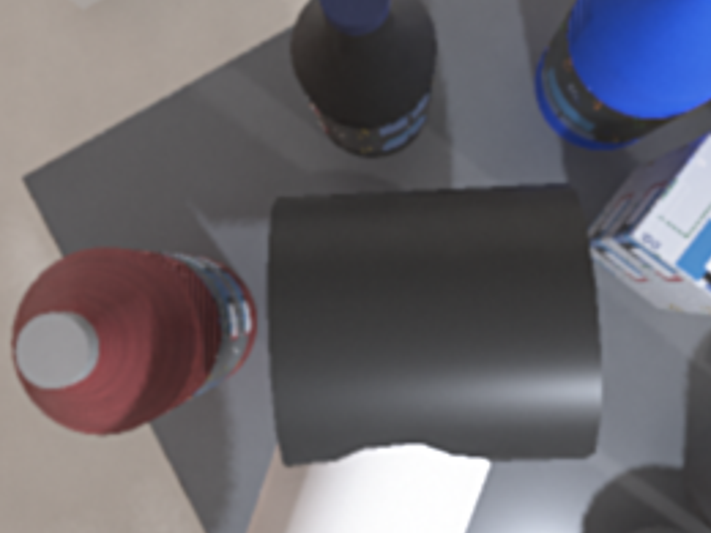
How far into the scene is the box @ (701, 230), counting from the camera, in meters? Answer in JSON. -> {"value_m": 0.57}
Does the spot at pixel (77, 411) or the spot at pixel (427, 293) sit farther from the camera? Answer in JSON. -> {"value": "spot at pixel (77, 411)"}
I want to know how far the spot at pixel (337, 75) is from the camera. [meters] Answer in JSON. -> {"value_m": 0.55}
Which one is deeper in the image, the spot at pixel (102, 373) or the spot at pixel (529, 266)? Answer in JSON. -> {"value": "spot at pixel (102, 373)"}
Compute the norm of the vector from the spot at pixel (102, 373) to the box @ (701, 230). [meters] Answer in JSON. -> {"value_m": 0.30}
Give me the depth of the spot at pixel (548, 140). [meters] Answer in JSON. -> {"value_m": 0.76}
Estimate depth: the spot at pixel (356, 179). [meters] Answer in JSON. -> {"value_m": 0.77}
